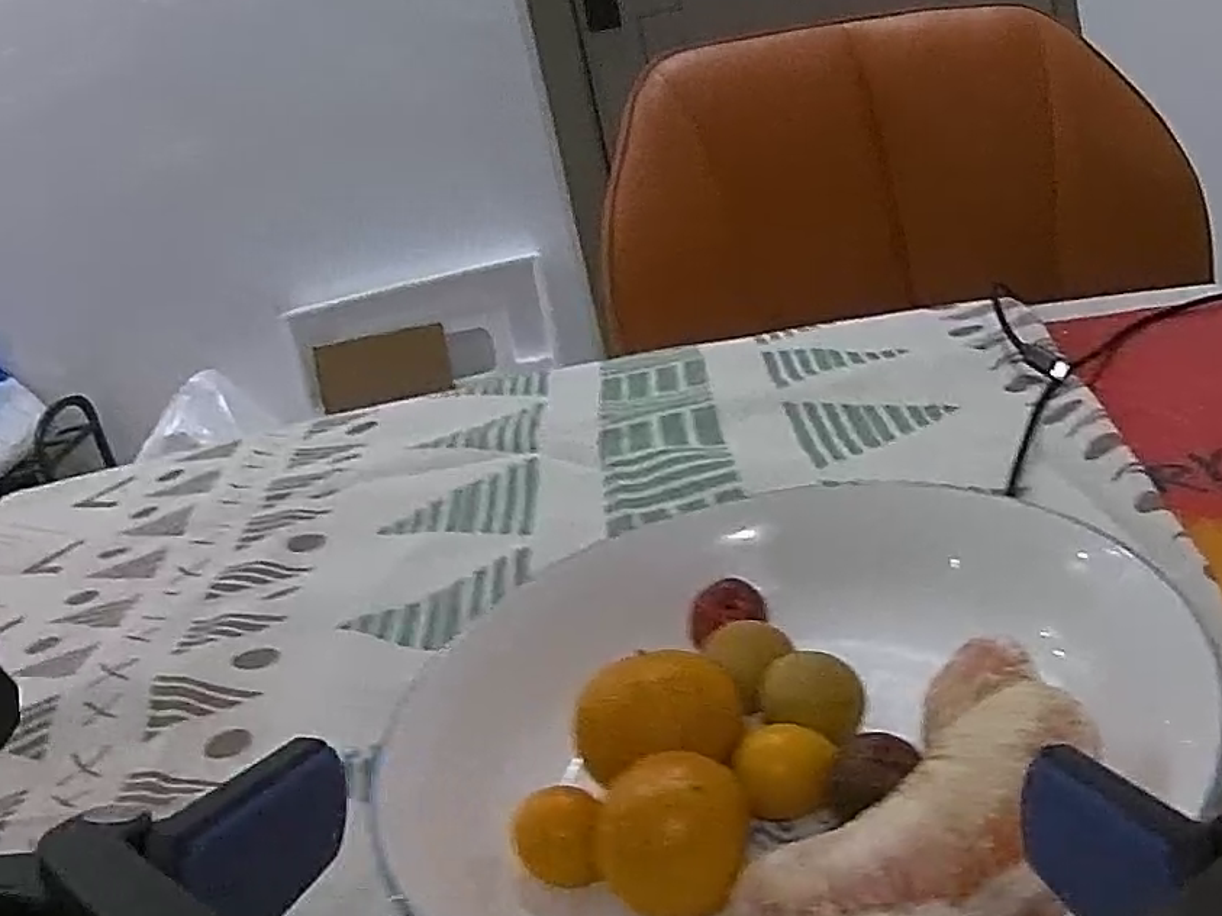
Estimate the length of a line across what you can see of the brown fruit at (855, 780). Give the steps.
True size ≈ 2.3 cm
Edge pixels: (830, 806), (900, 737)
Size in the image = √((900 - 830)² + (806 - 737)²) = 98 px
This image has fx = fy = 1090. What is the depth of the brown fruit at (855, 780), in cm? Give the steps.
Distance from the camera = focal length × true size / size in the image = 1090 × 2.3 / 98 = 25.6 cm
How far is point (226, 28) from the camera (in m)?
1.580
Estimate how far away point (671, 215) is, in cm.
75.9
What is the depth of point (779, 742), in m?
0.250
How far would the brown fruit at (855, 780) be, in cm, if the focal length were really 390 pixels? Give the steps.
Distance from the camera = focal length × true size / size in the image = 390 × 2.3 / 98 = 9.2 cm
